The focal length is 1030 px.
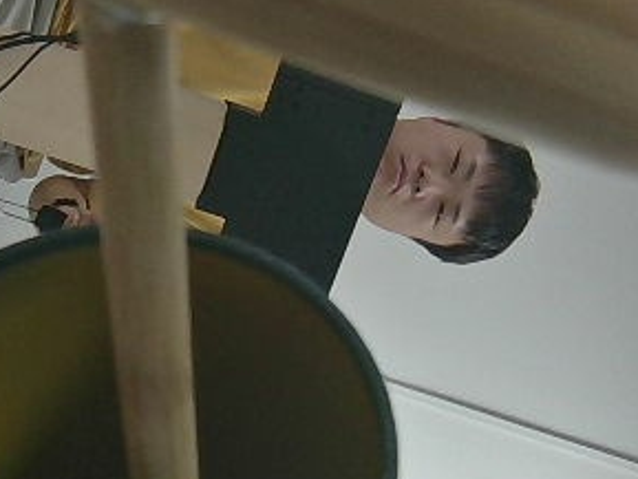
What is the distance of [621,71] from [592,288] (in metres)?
2.443

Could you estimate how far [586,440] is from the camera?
99.69 inches

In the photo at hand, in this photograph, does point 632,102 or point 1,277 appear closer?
point 632,102

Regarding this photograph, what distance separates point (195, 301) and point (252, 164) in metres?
0.829

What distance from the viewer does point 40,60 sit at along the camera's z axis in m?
0.933

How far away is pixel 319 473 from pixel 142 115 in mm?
74

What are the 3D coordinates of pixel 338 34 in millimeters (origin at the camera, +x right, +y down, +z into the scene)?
(2, -17, 90)

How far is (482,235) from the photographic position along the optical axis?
157.9cm

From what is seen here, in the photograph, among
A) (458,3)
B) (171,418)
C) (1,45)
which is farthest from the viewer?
(1,45)

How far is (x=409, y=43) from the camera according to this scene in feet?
0.296

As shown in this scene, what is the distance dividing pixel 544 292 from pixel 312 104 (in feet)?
5.180

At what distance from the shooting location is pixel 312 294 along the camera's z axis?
0.474 feet

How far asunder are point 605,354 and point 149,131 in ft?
8.198

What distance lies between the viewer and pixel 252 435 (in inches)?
6.65

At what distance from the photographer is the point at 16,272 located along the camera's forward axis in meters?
0.149

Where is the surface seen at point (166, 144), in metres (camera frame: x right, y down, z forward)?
(-0.016, -0.010, 0.108)

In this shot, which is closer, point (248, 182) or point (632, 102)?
point (632, 102)

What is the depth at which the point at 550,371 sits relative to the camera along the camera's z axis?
8.161 ft

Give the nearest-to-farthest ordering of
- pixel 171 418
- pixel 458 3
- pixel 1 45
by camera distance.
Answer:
pixel 458 3, pixel 171 418, pixel 1 45

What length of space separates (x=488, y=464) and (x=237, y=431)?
244.0 cm

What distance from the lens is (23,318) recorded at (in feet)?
0.507

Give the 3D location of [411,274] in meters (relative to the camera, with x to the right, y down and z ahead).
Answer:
(0.210, 0.083, 2.407)

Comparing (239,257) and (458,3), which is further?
(239,257)
